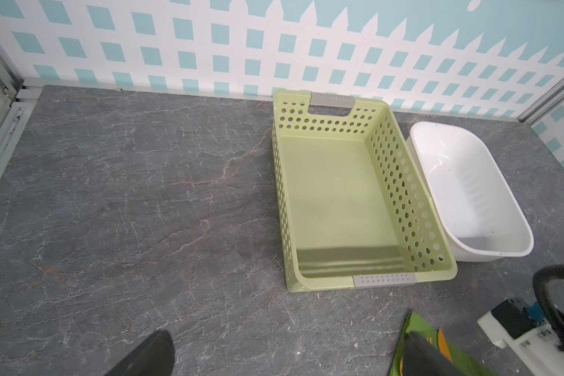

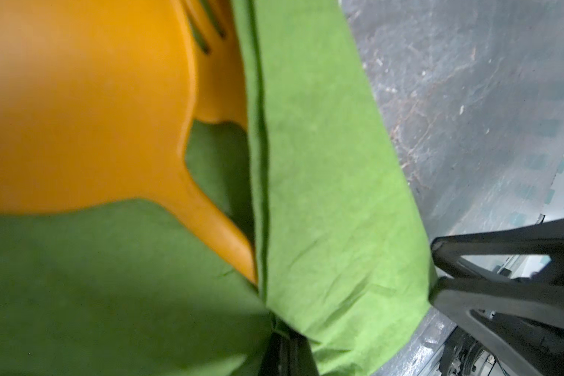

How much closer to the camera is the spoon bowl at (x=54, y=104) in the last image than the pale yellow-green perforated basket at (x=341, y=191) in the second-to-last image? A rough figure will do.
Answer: 0.39 m
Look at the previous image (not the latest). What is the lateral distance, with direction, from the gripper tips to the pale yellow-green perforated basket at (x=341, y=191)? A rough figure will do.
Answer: 0.10 m to the right
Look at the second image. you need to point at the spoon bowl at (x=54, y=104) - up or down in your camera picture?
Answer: Up
